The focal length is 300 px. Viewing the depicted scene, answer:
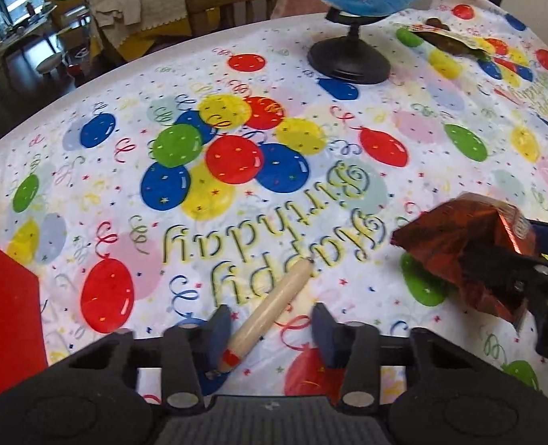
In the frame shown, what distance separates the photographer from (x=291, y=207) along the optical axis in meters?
0.20

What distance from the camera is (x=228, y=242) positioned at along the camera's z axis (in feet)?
0.62

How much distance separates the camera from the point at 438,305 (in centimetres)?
16.4

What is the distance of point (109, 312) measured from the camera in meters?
0.16

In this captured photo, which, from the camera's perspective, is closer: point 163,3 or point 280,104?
point 280,104

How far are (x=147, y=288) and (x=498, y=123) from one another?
0.38 metres

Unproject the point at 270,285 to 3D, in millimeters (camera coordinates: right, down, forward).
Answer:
(-2, 37, 174)

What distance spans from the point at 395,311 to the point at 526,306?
80 mm

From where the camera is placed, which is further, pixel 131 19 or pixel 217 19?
pixel 217 19

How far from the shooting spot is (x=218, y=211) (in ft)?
0.66

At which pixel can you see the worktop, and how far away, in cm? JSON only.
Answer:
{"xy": [414, 133], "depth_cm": 24.5}

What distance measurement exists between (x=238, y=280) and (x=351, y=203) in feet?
0.31

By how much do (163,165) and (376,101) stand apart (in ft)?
0.67

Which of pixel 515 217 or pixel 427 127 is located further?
pixel 427 127

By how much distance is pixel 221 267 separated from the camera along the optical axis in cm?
17.9

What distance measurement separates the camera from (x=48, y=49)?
6.863 ft

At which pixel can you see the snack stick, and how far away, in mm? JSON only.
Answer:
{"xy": [269, 314], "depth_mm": 161}

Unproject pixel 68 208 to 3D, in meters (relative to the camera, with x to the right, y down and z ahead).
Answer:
(-0.169, -0.014, 0.206)

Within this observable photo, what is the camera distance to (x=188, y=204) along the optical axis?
0.20 metres
